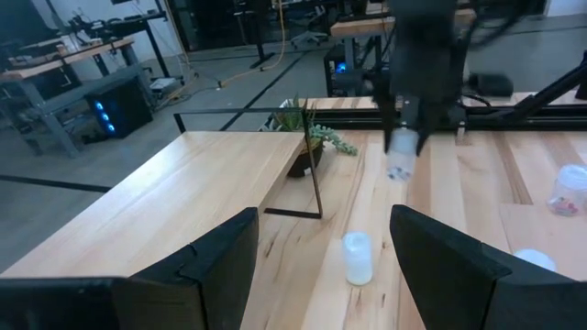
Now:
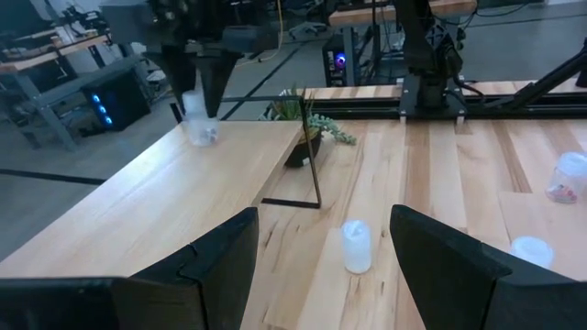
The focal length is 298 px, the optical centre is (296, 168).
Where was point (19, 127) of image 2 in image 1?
[22, 134]
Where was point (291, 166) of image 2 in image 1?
[293, 176]
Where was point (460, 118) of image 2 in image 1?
[461, 129]
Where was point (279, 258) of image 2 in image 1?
[280, 269]
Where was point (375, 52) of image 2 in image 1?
[376, 62]
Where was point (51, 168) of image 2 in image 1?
[53, 174]
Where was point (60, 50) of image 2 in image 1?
[65, 59]
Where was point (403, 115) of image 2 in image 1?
[404, 126]
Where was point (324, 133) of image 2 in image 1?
[325, 143]
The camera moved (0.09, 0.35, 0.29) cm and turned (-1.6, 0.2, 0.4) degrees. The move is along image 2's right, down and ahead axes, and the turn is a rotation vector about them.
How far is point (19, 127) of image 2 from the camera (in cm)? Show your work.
In image 1: (22, 134)
Lens distortion: small
Corrected for the turn = (22, 134) rotated by (1.6, -0.2, -0.4) degrees = (19, 127)
Disparity in x = 19 − 19 = 0 px, too small to triangulate
Estimated depth ≈ 328.6 cm
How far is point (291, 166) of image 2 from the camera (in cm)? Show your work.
In image 1: (293, 176)
Lens distortion: small
Corrected for the turn = (293, 176) rotated by (1.6, -0.2, -0.4) degrees = (292, 168)
Disparity in y = 168 − 166 = 2 px, too small to triangulate
Estimated depth ≈ 56.2 cm
